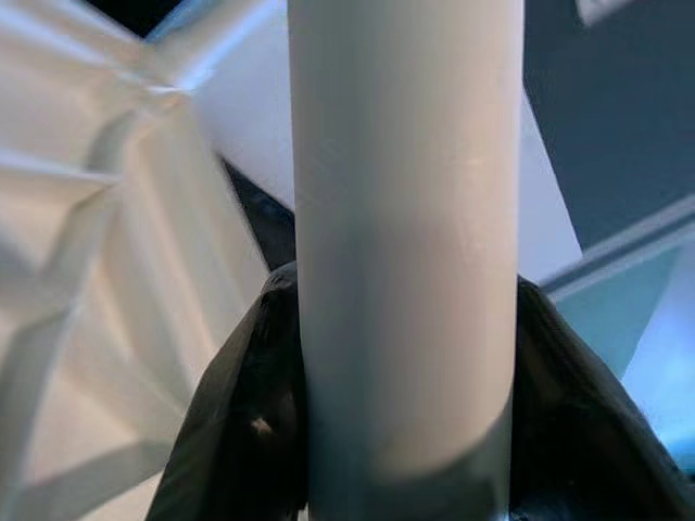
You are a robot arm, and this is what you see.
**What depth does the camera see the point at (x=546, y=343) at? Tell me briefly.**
It's about 64 mm away.

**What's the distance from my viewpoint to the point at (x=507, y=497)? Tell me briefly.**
It's roughly 64 mm from the lens.

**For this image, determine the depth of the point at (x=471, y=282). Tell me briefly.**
Looks like 58 mm.

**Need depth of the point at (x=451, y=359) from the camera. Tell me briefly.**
That's 57 mm.

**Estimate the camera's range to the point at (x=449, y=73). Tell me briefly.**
About 55 mm.

